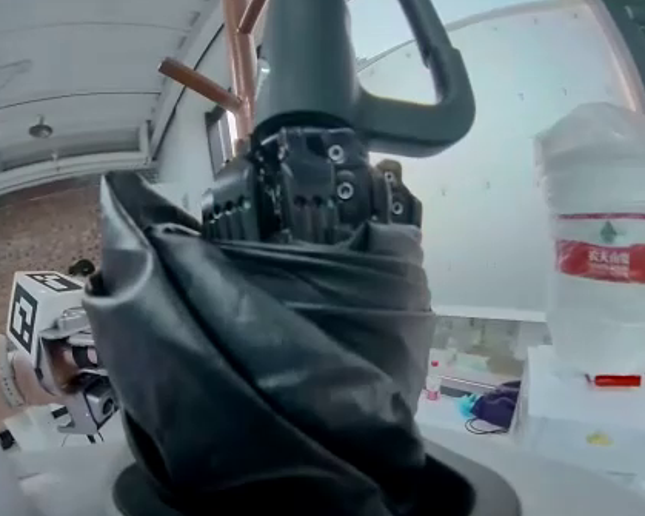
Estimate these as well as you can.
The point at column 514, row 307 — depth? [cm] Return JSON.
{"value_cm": 72.8}
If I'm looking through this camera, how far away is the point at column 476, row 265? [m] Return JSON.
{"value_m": 0.826}
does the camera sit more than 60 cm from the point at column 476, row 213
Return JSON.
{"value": true}
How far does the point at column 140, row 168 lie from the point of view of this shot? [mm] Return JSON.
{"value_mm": 2137}
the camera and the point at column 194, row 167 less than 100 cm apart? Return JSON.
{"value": false}
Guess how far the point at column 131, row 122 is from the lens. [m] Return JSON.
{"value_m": 1.824}
